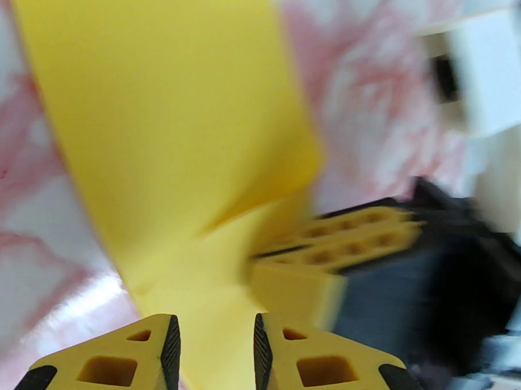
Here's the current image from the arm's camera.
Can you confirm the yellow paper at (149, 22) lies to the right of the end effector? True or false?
false
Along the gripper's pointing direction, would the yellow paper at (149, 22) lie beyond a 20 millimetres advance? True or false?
true
